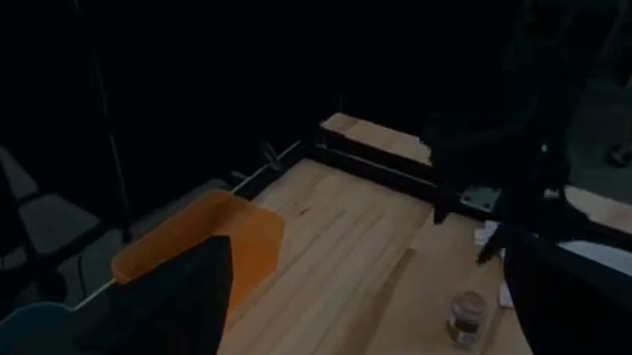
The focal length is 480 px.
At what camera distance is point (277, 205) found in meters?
0.76

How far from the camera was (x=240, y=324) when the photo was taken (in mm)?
568

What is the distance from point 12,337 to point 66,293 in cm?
145.7

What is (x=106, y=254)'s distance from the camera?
75.16 inches

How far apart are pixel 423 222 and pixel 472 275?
0.400 feet

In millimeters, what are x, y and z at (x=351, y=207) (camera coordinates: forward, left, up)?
(759, -56, -47)

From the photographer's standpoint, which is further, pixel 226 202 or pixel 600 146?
pixel 600 146

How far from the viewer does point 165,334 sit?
7.3 centimetres

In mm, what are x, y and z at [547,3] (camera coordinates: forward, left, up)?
(404, -198, 149)

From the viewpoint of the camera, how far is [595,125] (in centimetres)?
266.5

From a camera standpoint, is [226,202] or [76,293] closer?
[226,202]

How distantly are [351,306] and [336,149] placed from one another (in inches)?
14.36

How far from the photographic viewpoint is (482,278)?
2.108 ft

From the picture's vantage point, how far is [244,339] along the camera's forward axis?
21.69 inches

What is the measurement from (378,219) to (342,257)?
10.3 cm

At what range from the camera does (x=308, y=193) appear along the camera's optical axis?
78.5cm

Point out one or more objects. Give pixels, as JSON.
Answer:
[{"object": "clear-lidded jar", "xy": [469, 317]}]

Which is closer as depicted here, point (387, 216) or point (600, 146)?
point (387, 216)
